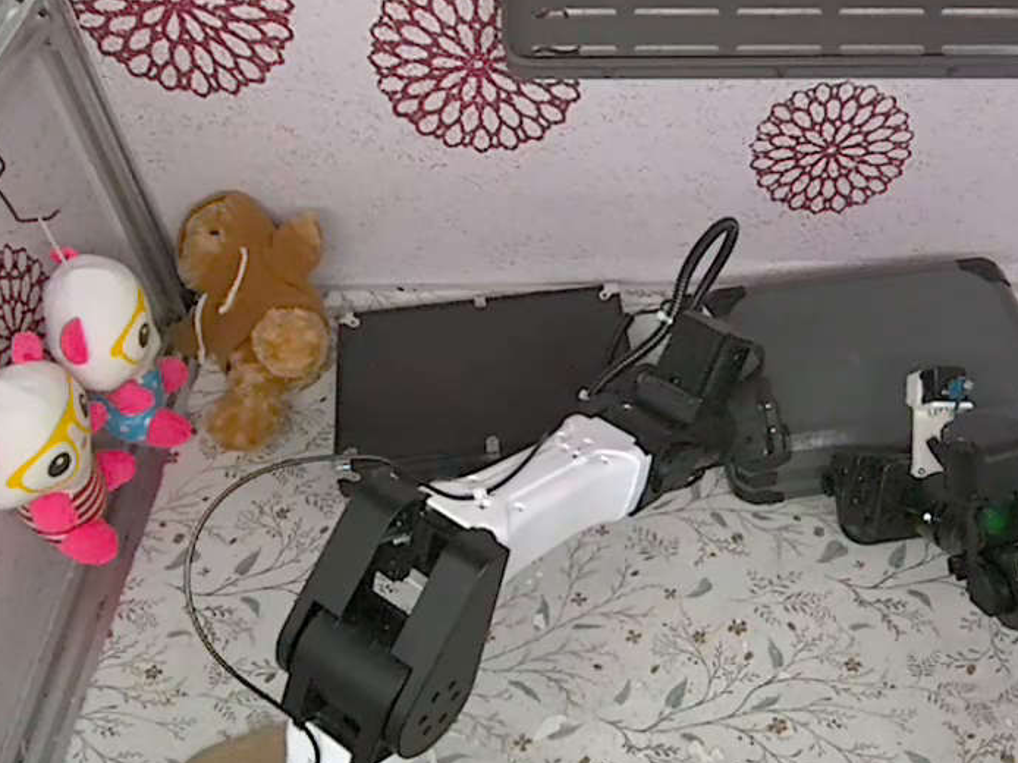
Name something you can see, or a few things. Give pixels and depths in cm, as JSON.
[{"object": "brown teddy bear", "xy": [253, 276], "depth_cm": 111.8}]
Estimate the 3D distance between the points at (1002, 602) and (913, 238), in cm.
57.9
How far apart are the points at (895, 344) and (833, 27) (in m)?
0.305
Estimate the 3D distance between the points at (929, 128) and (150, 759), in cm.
94.0
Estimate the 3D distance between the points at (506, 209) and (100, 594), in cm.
56.0
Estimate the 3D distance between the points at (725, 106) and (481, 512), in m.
0.641
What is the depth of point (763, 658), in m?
0.962
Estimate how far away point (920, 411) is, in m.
0.918
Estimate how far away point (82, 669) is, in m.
0.971
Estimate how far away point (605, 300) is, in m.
1.152
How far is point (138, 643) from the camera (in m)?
0.966
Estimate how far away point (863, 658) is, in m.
0.958
